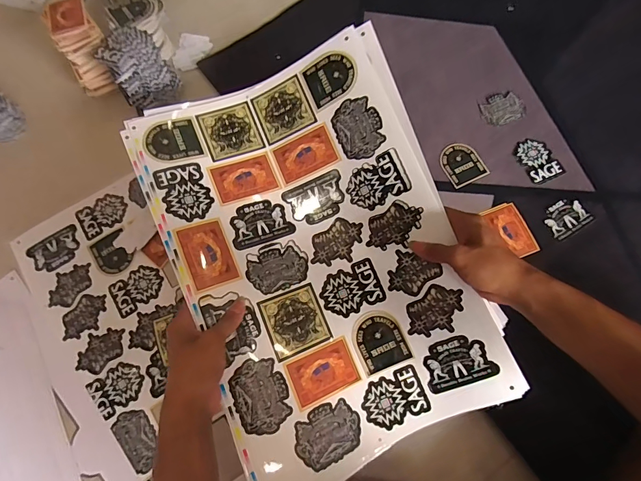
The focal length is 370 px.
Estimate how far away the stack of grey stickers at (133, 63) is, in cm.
59.2
